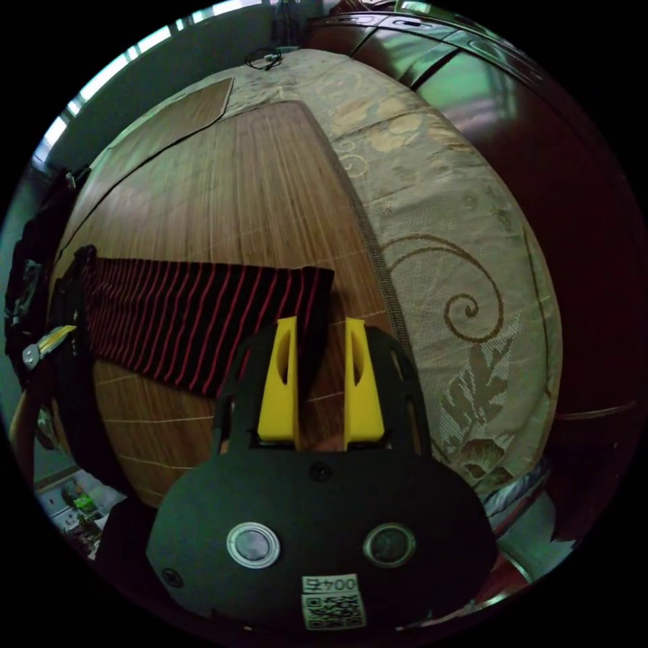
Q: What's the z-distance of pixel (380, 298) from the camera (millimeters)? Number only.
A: 212
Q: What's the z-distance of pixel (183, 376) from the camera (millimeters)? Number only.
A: 199
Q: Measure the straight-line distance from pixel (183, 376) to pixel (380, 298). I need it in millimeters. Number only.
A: 267
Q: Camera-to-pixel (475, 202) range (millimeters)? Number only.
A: 164
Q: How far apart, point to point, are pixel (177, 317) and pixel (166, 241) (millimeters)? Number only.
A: 142
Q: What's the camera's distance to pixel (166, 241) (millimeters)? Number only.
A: 220
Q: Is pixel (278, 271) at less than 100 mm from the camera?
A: No
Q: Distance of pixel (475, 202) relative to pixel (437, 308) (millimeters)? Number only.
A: 156
